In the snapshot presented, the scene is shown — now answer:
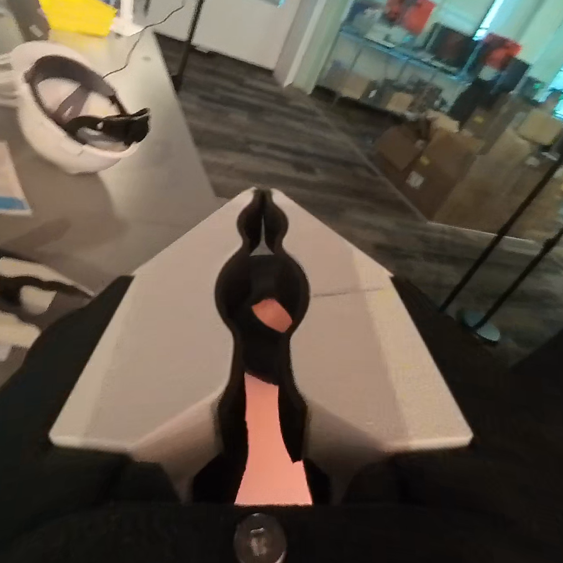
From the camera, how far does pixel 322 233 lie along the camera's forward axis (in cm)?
11.1

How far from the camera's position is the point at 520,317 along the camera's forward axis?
2776mm

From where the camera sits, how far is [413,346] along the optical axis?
0.082 m

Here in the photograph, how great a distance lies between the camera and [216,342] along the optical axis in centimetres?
8.2

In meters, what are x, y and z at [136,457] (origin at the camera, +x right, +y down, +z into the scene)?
(-0.021, 0.024, 0.066)

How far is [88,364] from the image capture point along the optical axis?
77 mm

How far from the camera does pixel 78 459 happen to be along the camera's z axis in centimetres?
6.5

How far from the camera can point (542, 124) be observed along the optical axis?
4253mm

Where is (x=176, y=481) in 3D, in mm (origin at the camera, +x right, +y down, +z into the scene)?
(-17, 31, 74)

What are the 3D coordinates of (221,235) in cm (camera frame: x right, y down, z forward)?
(-1.5, -1.2, 10.9)

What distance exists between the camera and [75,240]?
0.700 meters

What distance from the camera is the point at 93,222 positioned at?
74.8 cm
